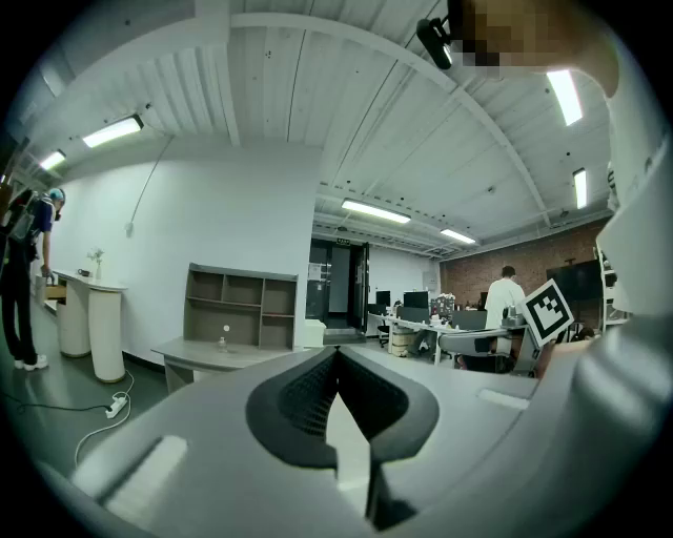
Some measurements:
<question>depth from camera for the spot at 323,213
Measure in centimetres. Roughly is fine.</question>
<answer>approx. 302 cm</answer>
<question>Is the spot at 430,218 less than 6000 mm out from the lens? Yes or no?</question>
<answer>yes</answer>
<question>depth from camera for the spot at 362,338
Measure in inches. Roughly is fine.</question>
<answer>approx. 147 in</answer>
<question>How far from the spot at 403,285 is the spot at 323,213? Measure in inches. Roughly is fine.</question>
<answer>approx. 121 in</answer>
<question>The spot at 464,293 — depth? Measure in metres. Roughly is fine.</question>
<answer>approx. 3.94 m</answer>
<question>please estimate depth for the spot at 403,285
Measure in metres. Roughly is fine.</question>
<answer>approx. 4.43 m</answer>
